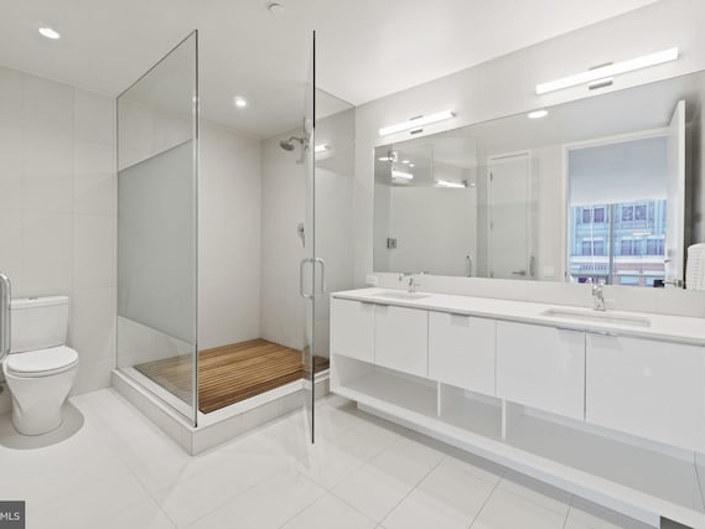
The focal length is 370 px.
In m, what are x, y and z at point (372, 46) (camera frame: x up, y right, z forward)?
(1.32, 0.12, 2.24)

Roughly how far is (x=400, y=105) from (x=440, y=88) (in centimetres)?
33

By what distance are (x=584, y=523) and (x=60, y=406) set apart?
2848 millimetres

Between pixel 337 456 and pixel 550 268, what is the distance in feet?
5.35

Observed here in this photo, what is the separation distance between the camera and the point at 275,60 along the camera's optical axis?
2.38 metres

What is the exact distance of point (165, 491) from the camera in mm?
1706

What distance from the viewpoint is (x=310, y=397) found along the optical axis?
2267 millimetres

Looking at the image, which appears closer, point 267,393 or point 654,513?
point 654,513

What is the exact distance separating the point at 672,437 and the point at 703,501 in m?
0.32

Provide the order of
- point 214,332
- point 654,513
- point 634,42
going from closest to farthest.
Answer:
point 654,513, point 634,42, point 214,332

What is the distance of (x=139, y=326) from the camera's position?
2587 millimetres

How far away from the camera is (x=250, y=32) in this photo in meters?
2.07

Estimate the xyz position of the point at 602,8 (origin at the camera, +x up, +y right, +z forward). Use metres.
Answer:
(1.29, 1.25, 1.91)

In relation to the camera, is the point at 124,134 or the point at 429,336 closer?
the point at 429,336

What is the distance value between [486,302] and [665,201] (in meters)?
0.98

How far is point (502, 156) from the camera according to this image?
7.90ft

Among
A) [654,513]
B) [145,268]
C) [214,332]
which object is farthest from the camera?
[214,332]

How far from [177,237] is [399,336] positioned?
1.43 m

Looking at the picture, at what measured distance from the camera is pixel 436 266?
107 inches

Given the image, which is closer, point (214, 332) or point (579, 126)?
point (579, 126)

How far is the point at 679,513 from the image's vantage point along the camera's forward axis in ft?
4.81

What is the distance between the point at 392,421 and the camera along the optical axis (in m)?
2.47

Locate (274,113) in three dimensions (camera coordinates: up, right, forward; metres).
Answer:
(1.31, -0.68, 3.17)
